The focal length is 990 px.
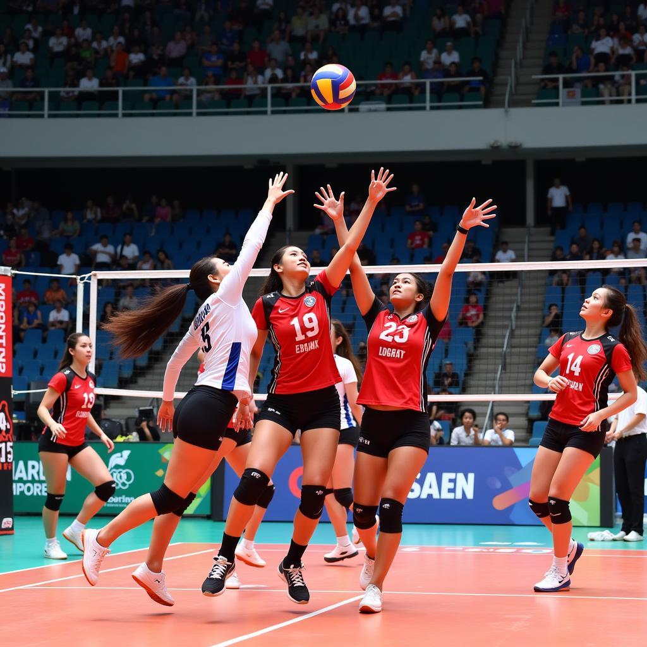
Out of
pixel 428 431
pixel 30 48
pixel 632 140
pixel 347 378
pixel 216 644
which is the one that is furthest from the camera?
pixel 30 48

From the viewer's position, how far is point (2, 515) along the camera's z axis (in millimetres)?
11664

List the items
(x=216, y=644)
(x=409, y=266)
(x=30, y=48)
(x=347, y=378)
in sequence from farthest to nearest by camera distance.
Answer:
(x=30, y=48)
(x=409, y=266)
(x=347, y=378)
(x=216, y=644)

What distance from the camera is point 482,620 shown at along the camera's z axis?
19.1ft

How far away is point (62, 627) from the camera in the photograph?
18.5ft

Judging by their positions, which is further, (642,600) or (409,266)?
(409,266)

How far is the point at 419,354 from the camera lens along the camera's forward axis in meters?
6.23

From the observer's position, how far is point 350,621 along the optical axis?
5754mm

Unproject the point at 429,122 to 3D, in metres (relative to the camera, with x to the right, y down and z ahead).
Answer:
(2.21, -4.21, 20.78)

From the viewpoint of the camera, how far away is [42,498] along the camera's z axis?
550 inches

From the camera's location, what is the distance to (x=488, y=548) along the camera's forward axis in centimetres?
1020

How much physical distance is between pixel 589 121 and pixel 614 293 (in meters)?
13.9

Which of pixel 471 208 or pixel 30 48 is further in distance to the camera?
pixel 30 48

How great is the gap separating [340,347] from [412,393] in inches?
125

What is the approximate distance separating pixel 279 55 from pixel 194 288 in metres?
18.0

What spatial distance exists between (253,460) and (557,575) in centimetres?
249

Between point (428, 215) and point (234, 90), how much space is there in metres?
5.50

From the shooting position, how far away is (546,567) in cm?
859

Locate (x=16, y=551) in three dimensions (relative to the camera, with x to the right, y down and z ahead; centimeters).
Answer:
(-307, 228, 993)

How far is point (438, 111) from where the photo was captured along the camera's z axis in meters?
20.7

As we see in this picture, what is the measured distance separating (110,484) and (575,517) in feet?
19.8

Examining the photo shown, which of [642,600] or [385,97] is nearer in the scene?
[642,600]

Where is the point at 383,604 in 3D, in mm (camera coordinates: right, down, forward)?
(392, 1826, 6457)
